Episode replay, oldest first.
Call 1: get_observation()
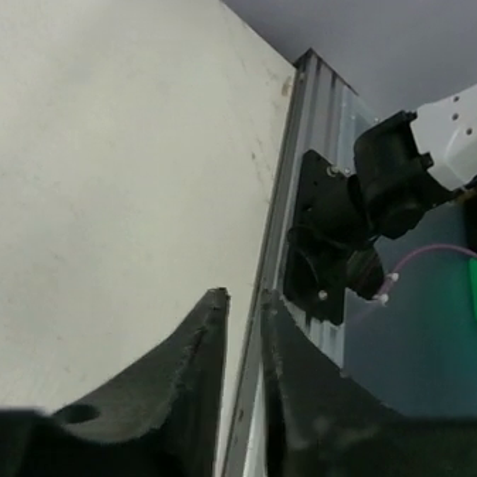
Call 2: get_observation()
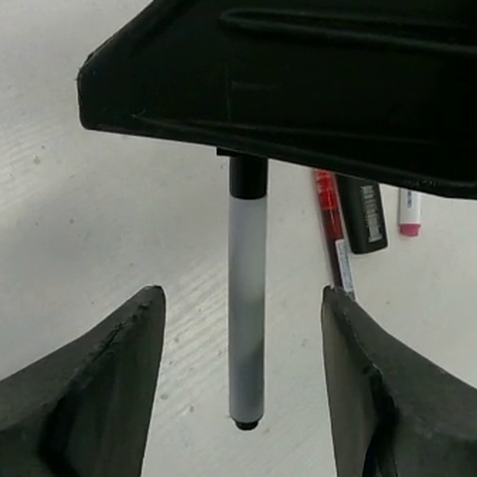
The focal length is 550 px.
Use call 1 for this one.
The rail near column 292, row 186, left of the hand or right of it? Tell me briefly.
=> Looks like right.
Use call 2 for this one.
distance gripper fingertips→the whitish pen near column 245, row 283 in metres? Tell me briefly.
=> Distance is 0.013m.
